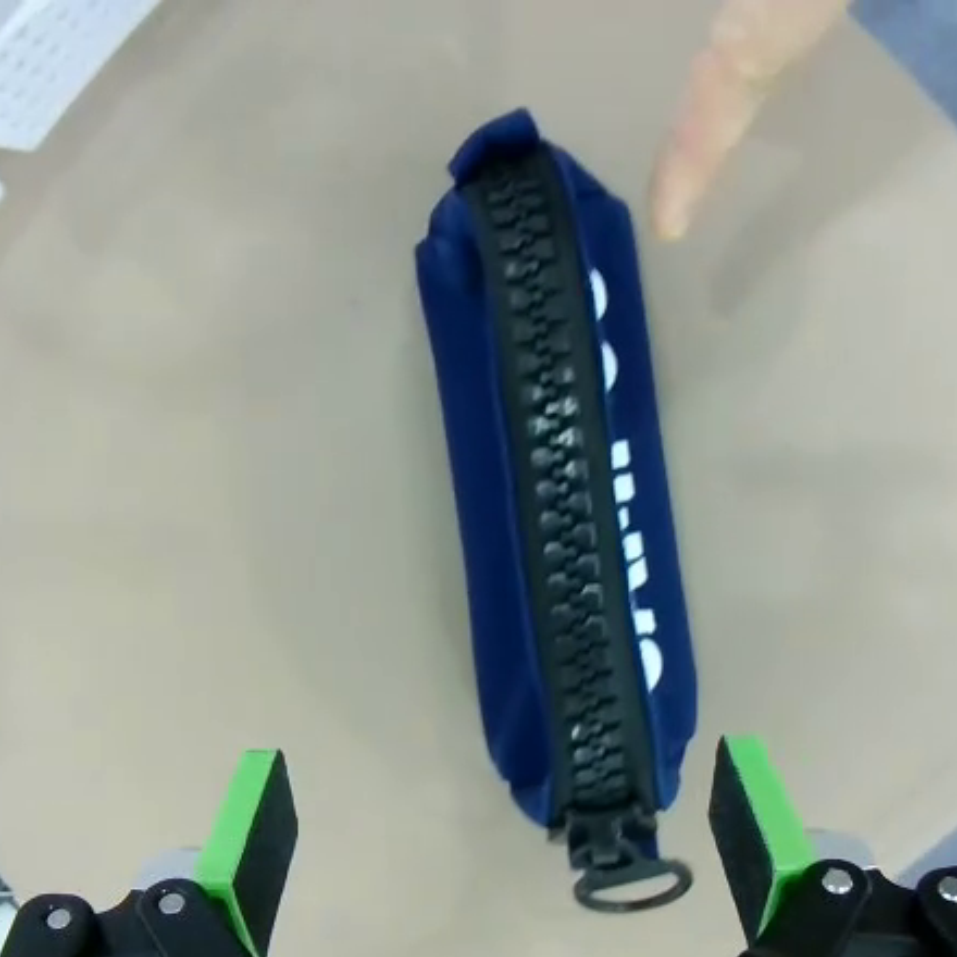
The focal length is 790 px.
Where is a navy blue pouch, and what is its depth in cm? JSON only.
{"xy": [525, 255], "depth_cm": 18.9}
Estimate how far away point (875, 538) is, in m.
0.28
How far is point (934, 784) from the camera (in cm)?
28.9
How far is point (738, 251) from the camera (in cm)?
26.3
